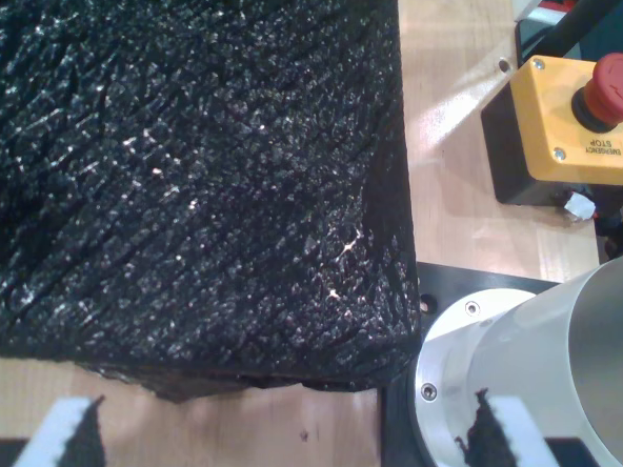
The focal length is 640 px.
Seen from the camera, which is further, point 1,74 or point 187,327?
point 1,74

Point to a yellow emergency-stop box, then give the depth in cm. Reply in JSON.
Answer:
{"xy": [570, 120], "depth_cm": 36.5}

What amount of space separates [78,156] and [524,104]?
25.6cm

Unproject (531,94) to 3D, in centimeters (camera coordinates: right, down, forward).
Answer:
(12.6, -7.9, 37.1)

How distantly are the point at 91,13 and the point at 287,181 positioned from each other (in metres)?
0.109

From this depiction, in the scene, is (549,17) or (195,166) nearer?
(195,166)

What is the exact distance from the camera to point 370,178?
275mm

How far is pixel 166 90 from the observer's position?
26.0 cm

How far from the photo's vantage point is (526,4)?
0.452m

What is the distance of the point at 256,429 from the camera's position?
31.3 centimetres

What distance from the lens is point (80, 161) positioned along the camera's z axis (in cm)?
23.5

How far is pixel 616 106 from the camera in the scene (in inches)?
13.50

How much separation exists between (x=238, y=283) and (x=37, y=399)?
0.129m

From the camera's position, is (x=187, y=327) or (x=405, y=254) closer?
(x=187, y=327)

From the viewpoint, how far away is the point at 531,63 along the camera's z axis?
0.374 meters

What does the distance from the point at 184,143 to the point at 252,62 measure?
5.5 centimetres

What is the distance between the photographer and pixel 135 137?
0.245 meters

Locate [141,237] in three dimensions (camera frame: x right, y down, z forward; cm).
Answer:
(-6.0, 0.1, 22.8)
